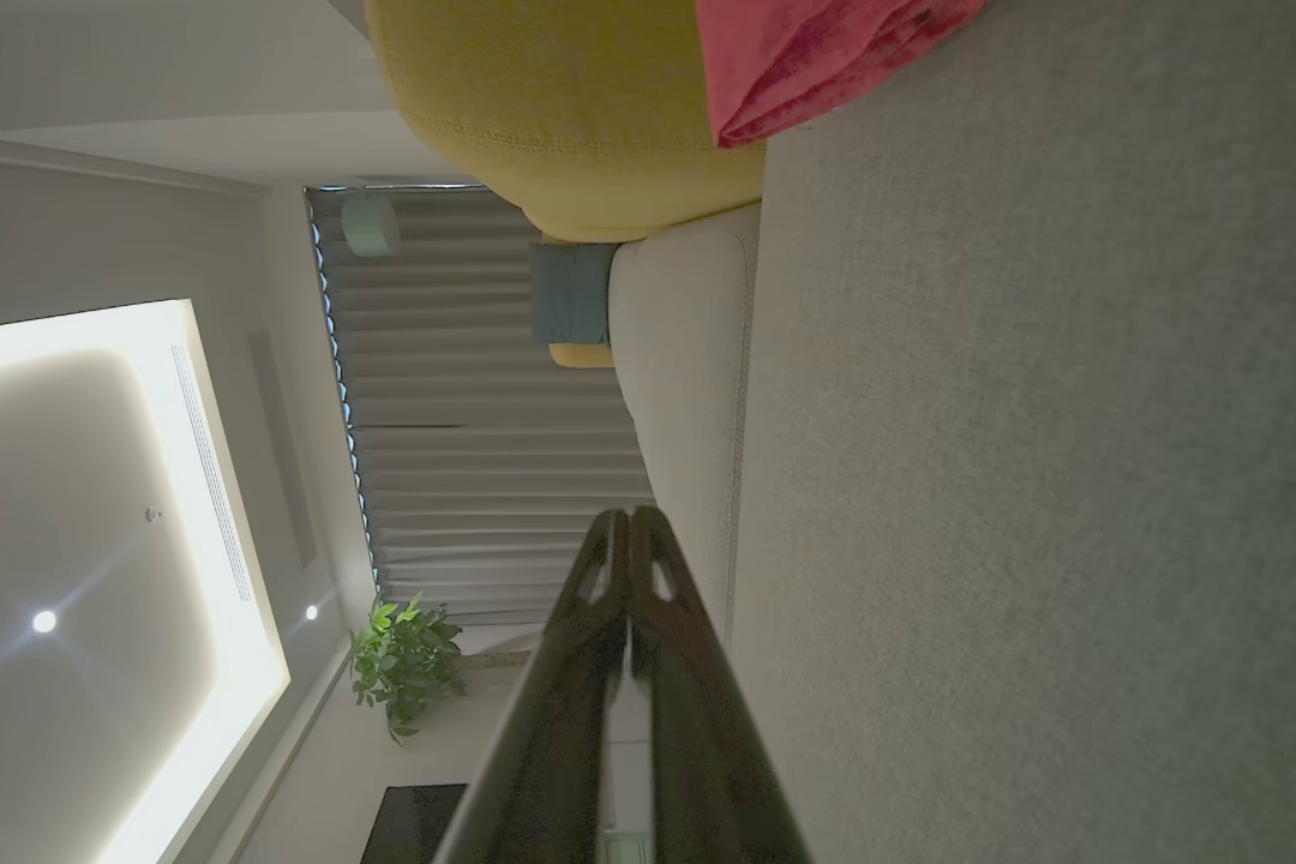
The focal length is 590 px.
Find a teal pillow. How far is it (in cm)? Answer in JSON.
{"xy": [579, 286], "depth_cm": 273.0}
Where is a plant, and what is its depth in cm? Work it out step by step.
Position in the image: (402, 649)
Opposite edges: (358, 702), (449, 624)
Span in pixels = √((449 - 358)² + (702 - 624)²) = 120 px
Physical span ≈ 74.0 cm
Distance = focal length · physical span / span in pixels = 590 · 74.0 / 120 = 363.8 cm
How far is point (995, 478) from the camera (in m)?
0.162
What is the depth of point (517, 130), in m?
0.490
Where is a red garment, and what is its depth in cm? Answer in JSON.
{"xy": [797, 52], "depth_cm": 17.1}
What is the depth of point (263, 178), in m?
2.909
